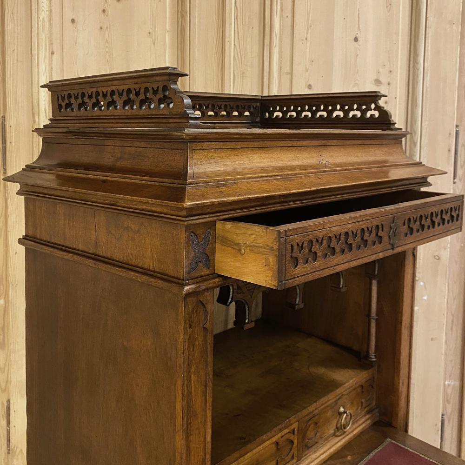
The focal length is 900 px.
How far from the camera would you say the turned wooden spindle is? Round it. Answer in a sentence. The scene depth at the turned wooden spindle is 2.3 metres.
In this picture, how far from the camera is the carved lower drawer front located at x=335, y=418? Round it. Answer in a sentence. The carved lower drawer front located at x=335, y=418 appears at a camera distance of 2.2 metres.
Nearer to camera: the spot at x=188, y=300, or the spot at x=282, y=56? Answer in a sentence. Of the spot at x=282, y=56 and the spot at x=188, y=300, the one nearer the lens is the spot at x=188, y=300.
Estimate the distance between the camera and the spot at x=5, y=348. Round it. Answer in a sentence. From the lens, the spot at x=5, y=348 is about 2.2 metres away.
The spot at x=89, y=182 is how far from the camera? Round it. Answer in a sentence. The z-distance from the camera to the spot at x=89, y=182 is 1.8 metres.
